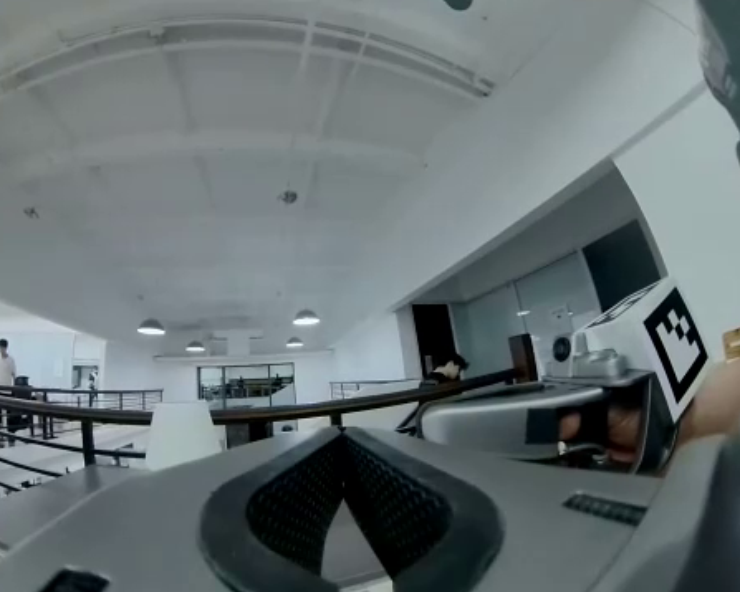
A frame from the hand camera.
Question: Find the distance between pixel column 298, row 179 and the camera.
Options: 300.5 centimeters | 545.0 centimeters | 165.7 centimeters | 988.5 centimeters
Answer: 300.5 centimeters

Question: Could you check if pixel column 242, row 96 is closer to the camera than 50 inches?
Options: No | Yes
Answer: No

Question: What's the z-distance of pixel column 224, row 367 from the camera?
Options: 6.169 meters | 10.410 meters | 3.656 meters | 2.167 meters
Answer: 6.169 meters

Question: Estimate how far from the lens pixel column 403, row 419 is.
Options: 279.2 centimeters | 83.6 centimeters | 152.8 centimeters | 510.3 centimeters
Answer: 279.2 centimeters

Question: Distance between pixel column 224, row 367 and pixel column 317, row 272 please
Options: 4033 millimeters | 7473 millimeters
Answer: 4033 millimeters

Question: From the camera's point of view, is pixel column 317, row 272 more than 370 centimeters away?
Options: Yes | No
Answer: Yes

